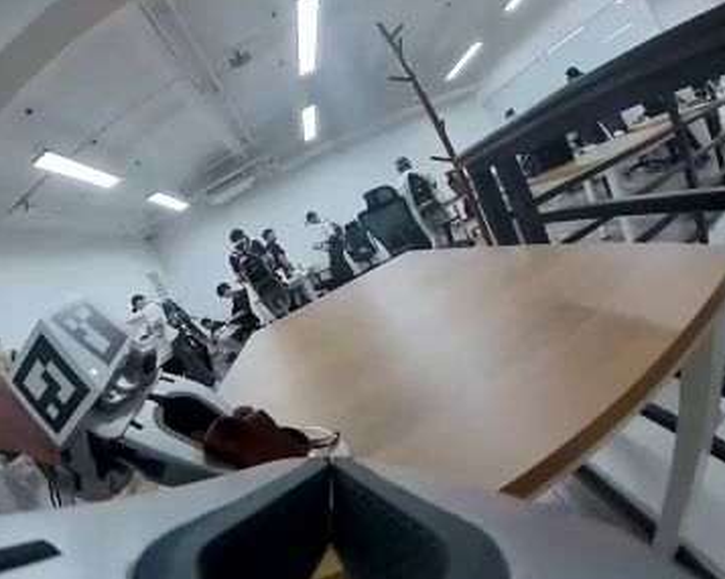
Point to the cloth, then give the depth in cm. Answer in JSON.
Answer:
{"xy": [248, 441], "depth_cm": 19.7}

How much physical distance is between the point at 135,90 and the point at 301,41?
5.621 feet

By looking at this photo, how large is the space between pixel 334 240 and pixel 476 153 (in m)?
4.067

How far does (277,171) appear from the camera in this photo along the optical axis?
4.813 meters

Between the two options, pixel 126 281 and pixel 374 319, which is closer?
pixel 374 319

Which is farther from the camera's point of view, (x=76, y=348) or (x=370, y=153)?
(x=370, y=153)

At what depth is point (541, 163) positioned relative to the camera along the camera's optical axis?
184.7 cm

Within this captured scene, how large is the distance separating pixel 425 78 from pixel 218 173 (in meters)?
3.902

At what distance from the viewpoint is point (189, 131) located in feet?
11.476

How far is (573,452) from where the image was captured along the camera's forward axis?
6.96 inches

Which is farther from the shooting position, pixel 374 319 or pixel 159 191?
pixel 159 191

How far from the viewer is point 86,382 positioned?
13.7 centimetres

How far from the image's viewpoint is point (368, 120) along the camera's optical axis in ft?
15.906

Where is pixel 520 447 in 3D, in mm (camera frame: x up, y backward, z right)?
(-110, -193, 115)

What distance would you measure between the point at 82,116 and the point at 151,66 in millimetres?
856

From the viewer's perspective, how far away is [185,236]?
15.611 ft

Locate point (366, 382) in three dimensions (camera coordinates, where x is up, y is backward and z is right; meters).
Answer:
(-0.124, -0.396, 0.007)

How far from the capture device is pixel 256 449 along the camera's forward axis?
0.642 feet
